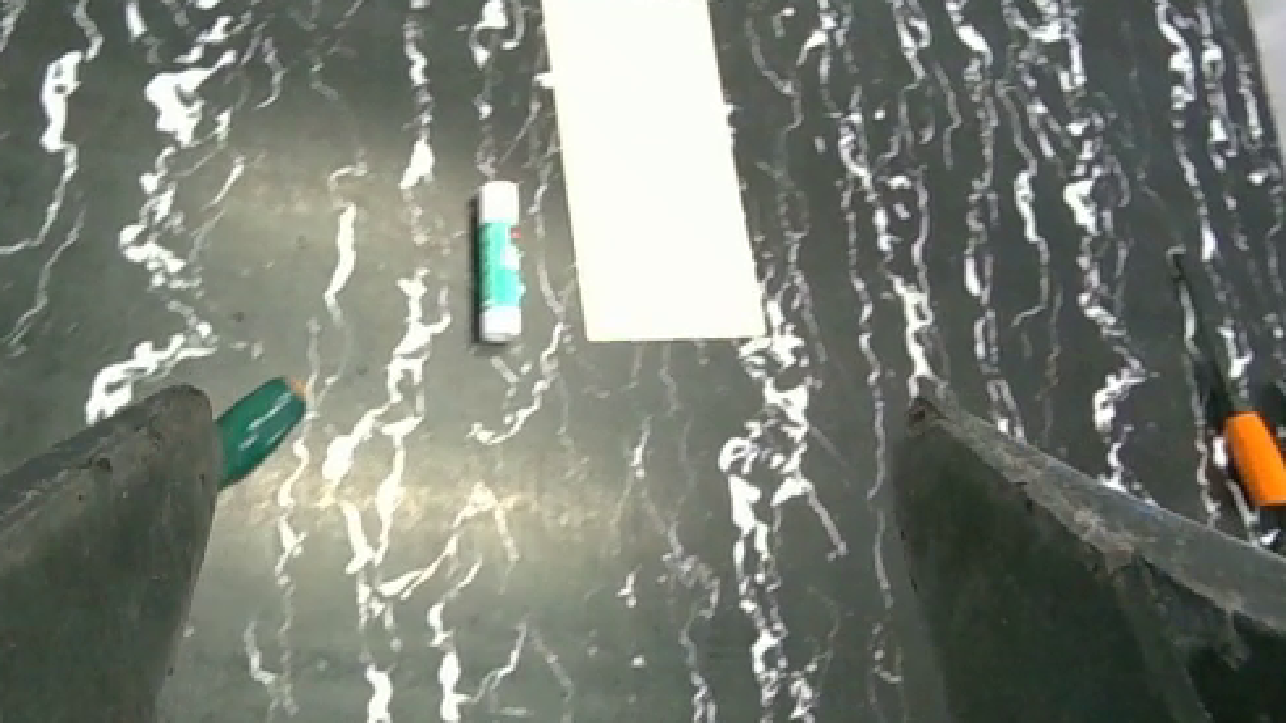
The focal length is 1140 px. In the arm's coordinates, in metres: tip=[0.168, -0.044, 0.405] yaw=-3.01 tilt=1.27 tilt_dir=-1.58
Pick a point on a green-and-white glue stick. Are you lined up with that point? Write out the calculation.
Green-and-white glue stick: pixel (501, 294)
Where the gripper would land, going straight down: (190, 618)
Offset right in the image ≈ 0.133 m
Offset up in the image ≈ 0.163 m
Image right, in the arm's axes = (cos(yaw), sin(yaw)) = (cos(-3.01), sin(-3.01)) = (-0.991, -0.131)
Image up, in the arm's axes = (-sin(yaw), cos(yaw)) = (0.131, -0.991)
Move = offset right * image right + offset up * image up = 0.133 * (-0.991, -0.131) + 0.163 * (0.131, -0.991) = (-0.110, -0.179) m
New position = tip + move = (0.168, -0.044) + (-0.110, -0.179) = (0.058, -0.223) m
Distance to move = sqrt((-0.110)^2 + (-0.179)^2) = 0.210 m
Lined up (within 0.02 m)? 0.210 >= 0.02, so no
